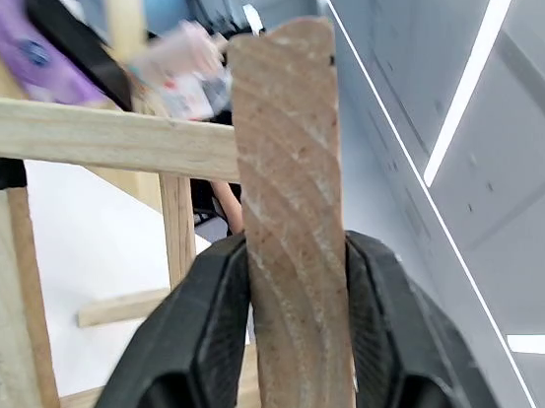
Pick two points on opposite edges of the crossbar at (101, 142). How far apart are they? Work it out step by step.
Actual size: about 2.0 cm
Edge pixels: (99, 166), (105, 111)
Apparent size = sqrt((105 - 99)^2 + (166 - 111)^2) = 55 px
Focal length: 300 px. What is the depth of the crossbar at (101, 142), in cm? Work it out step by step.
Distance = focal length * actual size / apparent size = 300 * 2.0 / 55 = 10.9 cm
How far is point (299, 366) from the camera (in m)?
0.083
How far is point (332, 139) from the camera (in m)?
0.079
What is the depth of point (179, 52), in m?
0.499
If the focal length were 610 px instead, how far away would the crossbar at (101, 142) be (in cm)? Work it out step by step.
Distance = focal length * actual size / apparent size = 610 * 2.0 / 55 = 22.2 cm
